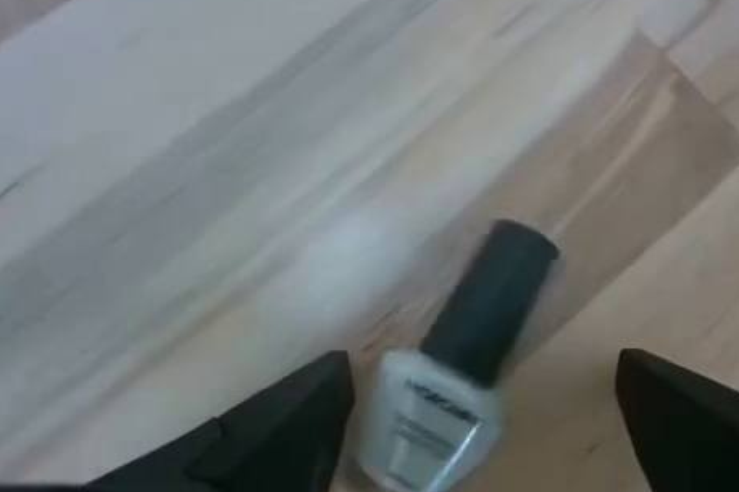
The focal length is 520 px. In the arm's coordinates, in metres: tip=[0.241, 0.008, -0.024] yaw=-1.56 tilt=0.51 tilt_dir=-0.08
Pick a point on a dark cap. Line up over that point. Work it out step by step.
Dark cap: at (489, 305)
Going straight down, the gripper lands at: (489, 362)
Gap right in the image ≈ 0.000 m
Gap up in the image ≈ 0.012 m
Image right, in the arm's axes = (cos(yaw), sin(yaw)) = (cos(-1.56), sin(-1.56)) = (0.011, -1.000)
Image up, in the arm's axes = (-sin(yaw), cos(yaw)) = (1.000, 0.011)
Move = gap right × image right + gap up × image up = 0.000 × (0.011, -1.000) + 0.012 × (1.000, 0.011) = (0.012, 0.000) m
Target = tip + move = (0.241, 0.008) + (0.012, 0.000) = (0.253, 0.008) m
Distance to move = √(0.012² + 0.000²) = 0.012 m
Lined up before moving (within 0.02 m)? 0.012 < 0.02, so yes
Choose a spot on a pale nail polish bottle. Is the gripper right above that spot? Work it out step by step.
Pale nail polish bottle: at (425, 436)
Going straight down, the gripper lands at: (489, 362)
Gap right in the image ≈ -0.013 m
Gap up in the image ≈ -0.014 m
Image right, in the arm's axes = (cos(yaw), sin(yaw)) = (cos(-1.56), sin(-1.56)) = (0.011, -1.000)
Image up, in the arm's axes = (-sin(yaw), cos(yaw)) = (1.000, 0.011)
Move = gap right × image right + gap up × image up = -0.013 × (0.011, -1.000) + (-0.014) × (1.000, 0.011) = (-0.014, 0.013) m
Target = tip + move = (0.241, 0.008) + (-0.014, 0.013) = (0.227, 0.021) m
Distance to move = √((-0.014)² + 0.013²) = 0.019 m
Lined up (within 0.02 m)? 0.019 < 0.02, so yes
